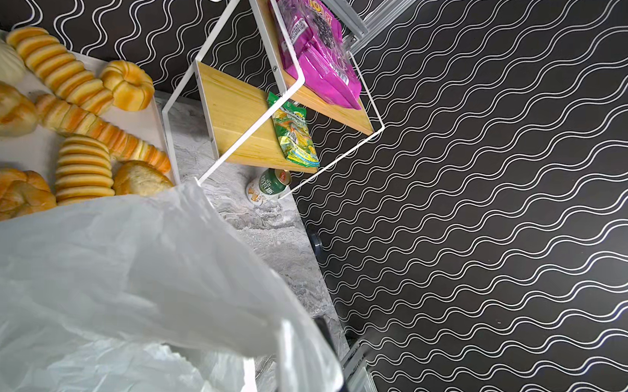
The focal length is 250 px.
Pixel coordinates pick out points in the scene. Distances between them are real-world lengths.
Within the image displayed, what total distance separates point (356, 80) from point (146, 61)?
1.485ft

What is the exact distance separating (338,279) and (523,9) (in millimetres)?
750

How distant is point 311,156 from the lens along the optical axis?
60.9 cm

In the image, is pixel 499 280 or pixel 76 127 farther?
pixel 499 280

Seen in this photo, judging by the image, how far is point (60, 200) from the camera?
0.351 meters

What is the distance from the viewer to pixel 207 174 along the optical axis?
0.449 metres

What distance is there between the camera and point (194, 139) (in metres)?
0.601

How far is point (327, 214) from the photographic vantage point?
2.638 feet

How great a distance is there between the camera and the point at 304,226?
0.864m

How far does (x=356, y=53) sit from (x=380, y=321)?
719 mm

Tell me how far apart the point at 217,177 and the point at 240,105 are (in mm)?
181

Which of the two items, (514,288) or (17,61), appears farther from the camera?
(514,288)

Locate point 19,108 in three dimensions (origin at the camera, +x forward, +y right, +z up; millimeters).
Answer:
(344, -405, 113)

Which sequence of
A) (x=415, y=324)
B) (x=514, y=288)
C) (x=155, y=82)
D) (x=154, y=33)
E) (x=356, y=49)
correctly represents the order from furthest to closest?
1. (x=356, y=49)
2. (x=415, y=324)
3. (x=155, y=82)
4. (x=514, y=288)
5. (x=154, y=33)

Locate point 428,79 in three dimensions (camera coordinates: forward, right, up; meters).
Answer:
(0.612, 0.281, 0.268)

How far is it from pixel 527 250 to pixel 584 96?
0.935 feet

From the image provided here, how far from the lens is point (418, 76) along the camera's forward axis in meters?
0.624

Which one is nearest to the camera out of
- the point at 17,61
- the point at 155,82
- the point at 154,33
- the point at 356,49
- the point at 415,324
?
the point at 17,61

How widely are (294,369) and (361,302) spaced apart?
74.0 centimetres

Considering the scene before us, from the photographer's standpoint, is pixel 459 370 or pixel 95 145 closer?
pixel 95 145

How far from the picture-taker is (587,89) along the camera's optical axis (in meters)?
0.447

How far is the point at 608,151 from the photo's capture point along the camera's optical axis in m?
0.436

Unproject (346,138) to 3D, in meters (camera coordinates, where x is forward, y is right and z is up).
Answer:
(0.749, 0.097, 0.163)
